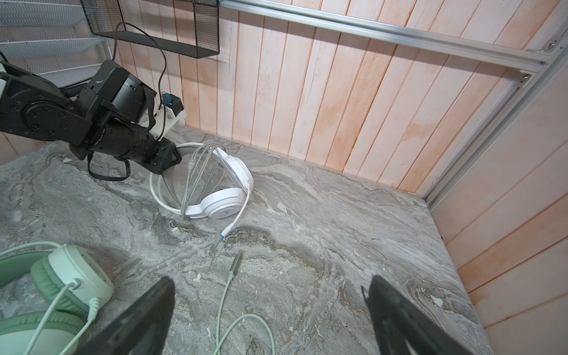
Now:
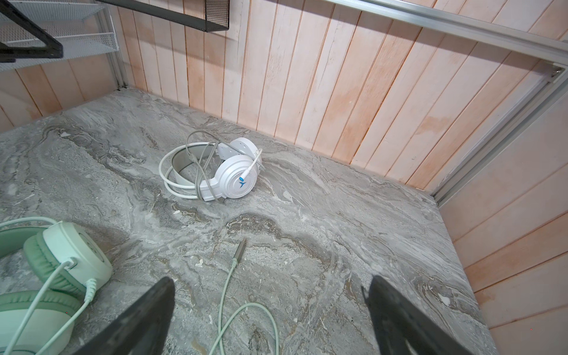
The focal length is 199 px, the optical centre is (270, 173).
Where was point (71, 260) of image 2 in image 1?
[75, 281]
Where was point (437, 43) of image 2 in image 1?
[413, 56]
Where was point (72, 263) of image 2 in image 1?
[76, 283]
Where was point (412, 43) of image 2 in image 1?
[390, 57]
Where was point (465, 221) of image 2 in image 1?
[456, 222]
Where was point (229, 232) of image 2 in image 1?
[225, 246]
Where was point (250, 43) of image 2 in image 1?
[240, 65]
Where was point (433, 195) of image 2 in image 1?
[424, 198]
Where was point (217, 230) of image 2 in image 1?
[214, 245]
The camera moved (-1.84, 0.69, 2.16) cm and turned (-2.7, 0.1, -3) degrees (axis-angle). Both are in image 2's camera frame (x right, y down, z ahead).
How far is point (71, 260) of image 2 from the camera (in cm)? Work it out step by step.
In image 1: (75, 281)
Lens distortion: small, but non-square pixels can throw off triangulation
Estimated depth ≈ 23.4 cm
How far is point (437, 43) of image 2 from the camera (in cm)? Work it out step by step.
In image 1: (413, 56)
Lens distortion: small, but non-square pixels can throw off triangulation
Estimated depth ≈ 45.8 cm
